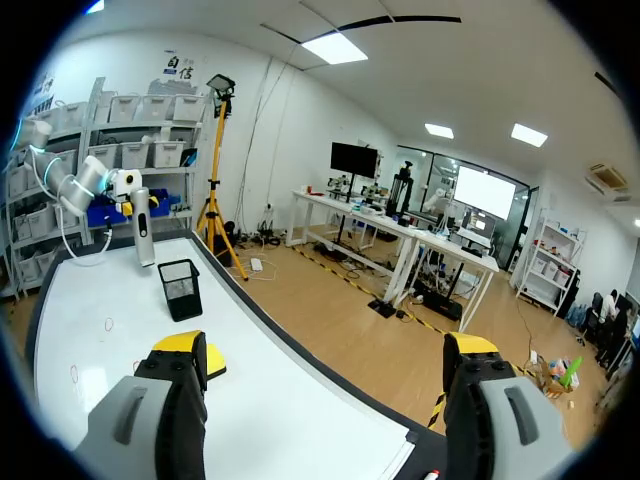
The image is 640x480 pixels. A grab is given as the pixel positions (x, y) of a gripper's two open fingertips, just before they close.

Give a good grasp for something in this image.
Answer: [[158, 283], [198, 278]]

